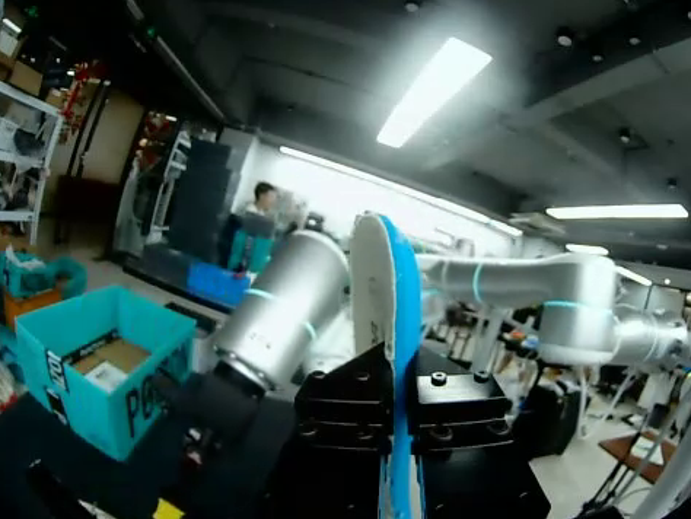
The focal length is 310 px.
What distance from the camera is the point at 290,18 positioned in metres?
2.002

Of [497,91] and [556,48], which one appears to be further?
[497,91]

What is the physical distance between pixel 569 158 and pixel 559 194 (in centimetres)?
118.0

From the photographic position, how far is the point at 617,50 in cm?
95.5

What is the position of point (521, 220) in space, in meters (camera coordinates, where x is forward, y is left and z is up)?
(4.387, -2.825, 0.601)

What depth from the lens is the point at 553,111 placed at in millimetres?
1788

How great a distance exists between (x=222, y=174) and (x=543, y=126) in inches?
106.57

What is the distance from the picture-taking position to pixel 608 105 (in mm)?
1641

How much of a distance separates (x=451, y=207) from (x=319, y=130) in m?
2.375

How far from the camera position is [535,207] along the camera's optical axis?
164.55 inches

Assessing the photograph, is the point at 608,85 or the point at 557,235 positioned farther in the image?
the point at 557,235

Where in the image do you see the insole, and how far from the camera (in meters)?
(394,359), 0.097 meters

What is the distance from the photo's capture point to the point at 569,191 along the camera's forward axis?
3420mm

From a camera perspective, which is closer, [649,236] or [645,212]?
[645,212]

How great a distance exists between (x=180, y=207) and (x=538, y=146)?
11.527 ft

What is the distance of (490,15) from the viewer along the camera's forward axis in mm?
1444

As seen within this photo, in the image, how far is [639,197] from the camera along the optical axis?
2.416 m

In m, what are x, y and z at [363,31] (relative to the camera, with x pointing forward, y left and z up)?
(2.042, -0.070, 1.871)
